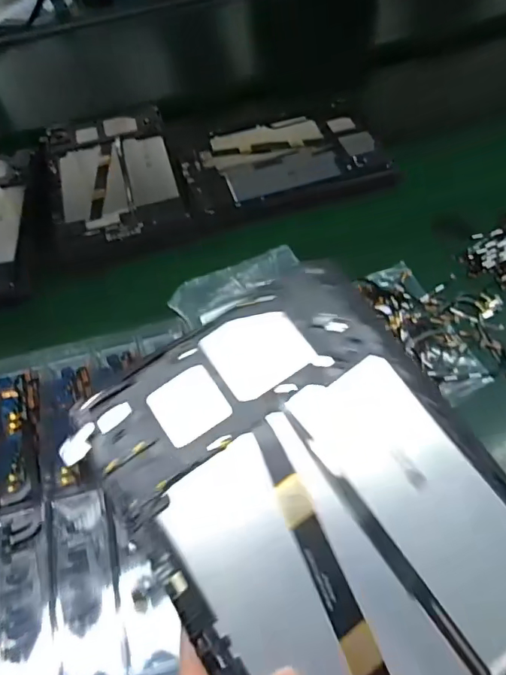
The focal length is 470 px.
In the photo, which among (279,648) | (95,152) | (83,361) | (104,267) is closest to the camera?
(279,648)

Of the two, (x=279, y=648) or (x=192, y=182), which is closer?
(x=279, y=648)

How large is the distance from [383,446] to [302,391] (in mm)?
46

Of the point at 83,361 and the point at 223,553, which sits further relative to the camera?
the point at 83,361

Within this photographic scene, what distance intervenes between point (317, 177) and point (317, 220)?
6.1 centimetres

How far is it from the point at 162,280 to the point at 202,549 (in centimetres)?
33.9

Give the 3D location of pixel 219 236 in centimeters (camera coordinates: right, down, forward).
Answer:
(-3.6, -11.1, 51.5)

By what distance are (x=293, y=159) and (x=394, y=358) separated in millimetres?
386

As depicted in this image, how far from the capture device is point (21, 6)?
0.88 metres

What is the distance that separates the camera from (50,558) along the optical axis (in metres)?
0.34

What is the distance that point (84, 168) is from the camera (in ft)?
1.91

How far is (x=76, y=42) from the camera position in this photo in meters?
1.01

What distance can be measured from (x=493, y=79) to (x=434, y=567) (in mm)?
1511

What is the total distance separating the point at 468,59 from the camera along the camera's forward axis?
1327 mm

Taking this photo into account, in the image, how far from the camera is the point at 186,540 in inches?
8.33

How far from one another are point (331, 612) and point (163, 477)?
0.303ft

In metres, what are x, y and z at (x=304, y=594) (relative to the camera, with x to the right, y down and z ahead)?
(0.022, 0.109, 0.203)

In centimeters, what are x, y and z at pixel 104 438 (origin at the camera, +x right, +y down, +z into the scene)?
(-7.1, 4.8, 22.9)

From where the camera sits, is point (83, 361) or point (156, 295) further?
point (156, 295)

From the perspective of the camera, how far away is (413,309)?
45.0 cm

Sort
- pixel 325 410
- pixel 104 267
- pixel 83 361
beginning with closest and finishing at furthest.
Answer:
1. pixel 325 410
2. pixel 83 361
3. pixel 104 267

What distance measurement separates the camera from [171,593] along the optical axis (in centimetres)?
20.3

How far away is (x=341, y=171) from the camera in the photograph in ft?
1.75
